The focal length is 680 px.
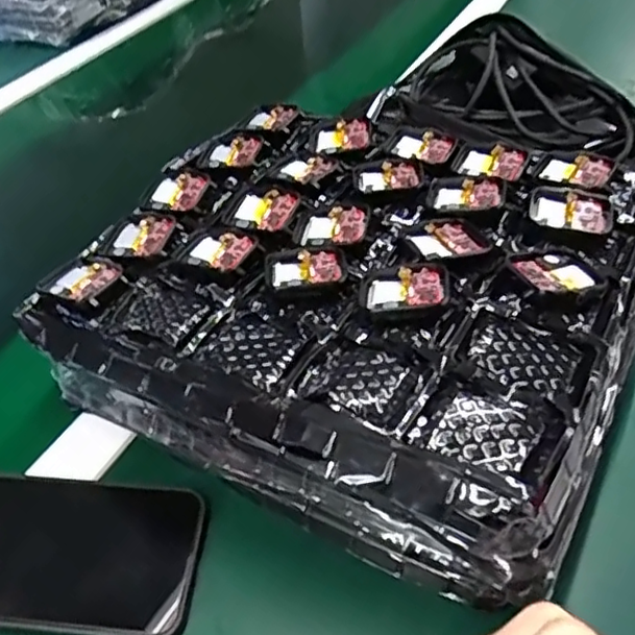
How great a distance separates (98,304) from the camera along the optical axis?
1.167ft

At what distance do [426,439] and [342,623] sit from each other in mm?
109

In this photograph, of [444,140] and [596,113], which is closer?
[444,140]

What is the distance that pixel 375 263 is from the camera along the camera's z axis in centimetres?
37.2

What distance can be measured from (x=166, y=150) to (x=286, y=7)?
1.390ft

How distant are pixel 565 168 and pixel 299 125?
0.19 metres

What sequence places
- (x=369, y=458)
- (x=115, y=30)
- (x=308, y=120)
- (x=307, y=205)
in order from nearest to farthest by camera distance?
1. (x=369, y=458)
2. (x=307, y=205)
3. (x=308, y=120)
4. (x=115, y=30)

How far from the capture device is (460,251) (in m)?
0.36

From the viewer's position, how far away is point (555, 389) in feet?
0.97

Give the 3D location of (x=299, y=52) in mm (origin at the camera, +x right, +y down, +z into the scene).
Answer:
(-40, -597, 1502)

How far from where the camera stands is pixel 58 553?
1.119 ft

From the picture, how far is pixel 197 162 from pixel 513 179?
0.21 meters

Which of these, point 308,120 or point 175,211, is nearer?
point 175,211

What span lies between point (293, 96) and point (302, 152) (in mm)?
1192

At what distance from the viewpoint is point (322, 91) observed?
1577 mm

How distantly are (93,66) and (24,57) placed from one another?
124mm

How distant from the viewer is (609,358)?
33.2 centimetres

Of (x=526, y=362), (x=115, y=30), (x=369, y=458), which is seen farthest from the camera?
(x=115, y=30)

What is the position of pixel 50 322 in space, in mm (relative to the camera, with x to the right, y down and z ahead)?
(-145, 3, 362)

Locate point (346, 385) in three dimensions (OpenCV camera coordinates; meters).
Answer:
(0.012, 0.029, 0.294)

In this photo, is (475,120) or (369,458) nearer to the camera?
(369,458)

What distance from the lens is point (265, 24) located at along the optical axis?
1427 mm

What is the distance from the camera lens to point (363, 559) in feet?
1.13
